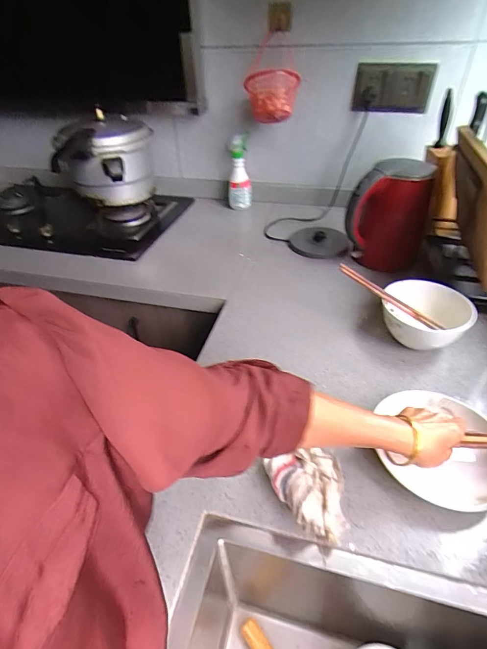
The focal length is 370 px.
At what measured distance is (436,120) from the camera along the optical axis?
102.7cm

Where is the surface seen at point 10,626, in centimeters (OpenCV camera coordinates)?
(-10.4, 13.5, 16.4)

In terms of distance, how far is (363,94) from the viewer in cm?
109.0

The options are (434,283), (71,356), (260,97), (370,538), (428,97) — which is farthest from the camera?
(428,97)

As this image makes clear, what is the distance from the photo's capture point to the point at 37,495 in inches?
7.17

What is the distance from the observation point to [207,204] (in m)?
1.29

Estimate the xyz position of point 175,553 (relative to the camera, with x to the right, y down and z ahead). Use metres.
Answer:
(-0.080, 0.271, 0.433)

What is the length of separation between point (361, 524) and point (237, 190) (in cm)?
101.3

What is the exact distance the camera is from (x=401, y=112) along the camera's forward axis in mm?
1090

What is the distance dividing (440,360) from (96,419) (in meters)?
0.63

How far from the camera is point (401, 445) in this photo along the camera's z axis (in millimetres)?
416

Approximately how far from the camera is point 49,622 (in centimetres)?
18.1

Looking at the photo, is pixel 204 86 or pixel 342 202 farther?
pixel 342 202

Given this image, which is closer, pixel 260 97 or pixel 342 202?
pixel 260 97

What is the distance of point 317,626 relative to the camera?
1.767 ft

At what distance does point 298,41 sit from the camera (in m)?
1.08

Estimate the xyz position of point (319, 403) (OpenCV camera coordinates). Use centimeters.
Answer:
(8.5, 8.7, 40.7)

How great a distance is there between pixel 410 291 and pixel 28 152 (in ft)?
4.95

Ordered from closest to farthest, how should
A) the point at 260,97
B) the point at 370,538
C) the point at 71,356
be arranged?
1. the point at 71,356
2. the point at 370,538
3. the point at 260,97

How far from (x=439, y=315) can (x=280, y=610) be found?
0.57 m

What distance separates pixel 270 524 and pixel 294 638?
21.7cm

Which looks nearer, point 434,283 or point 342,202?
point 434,283

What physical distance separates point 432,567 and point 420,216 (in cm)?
79.0
